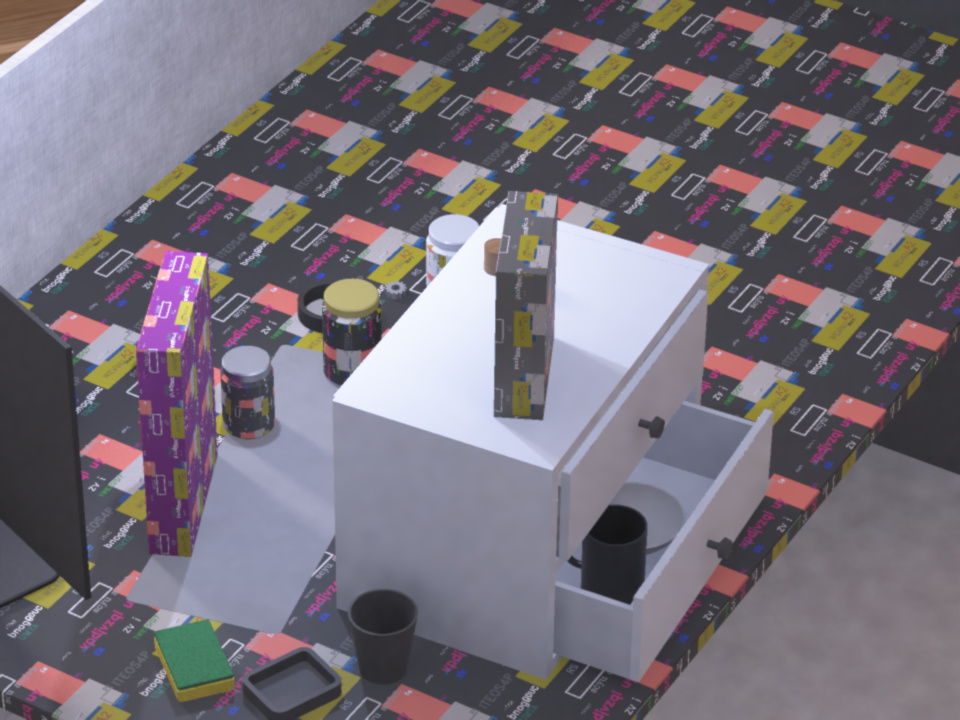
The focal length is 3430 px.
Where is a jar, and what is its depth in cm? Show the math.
Position in the image: (247, 392)
Edge pixels: (245, 346), (249, 438)
Apparent size = sqrt((249 - 245)**2 + (438 - 346)**2) = 92 px
True size ~ 12.2 cm
Distance from the camera = focal length * true size / apparent size = 3430 * 12.2 / 92 = 454.8 cm
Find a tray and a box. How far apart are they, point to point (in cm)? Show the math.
Tray: at (292, 685), depth ~ 413.0 cm
Box: at (525, 305), depth ~ 392.3 cm
Difference across the image ~ 53.3 cm
Depth difference = 413.0 - 392.3 = 20.7 cm
Total distance = sqrt(difference across the image**2 + depth difference**2) = sqrt(53.3**2 + 20.7**2) = 57.2 cm
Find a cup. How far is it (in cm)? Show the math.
Position in the image: (383, 634)
Edge pixels: (383, 589), (383, 684)
Apparent size = 684 - 589 = 95 px
True size ~ 11.4 cm
Distance from the camera = focal length * true size / apparent size = 3430 * 11.4 / 95 = 411.6 cm
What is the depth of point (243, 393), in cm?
445.6
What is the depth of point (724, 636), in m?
5.456
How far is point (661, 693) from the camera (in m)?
4.160
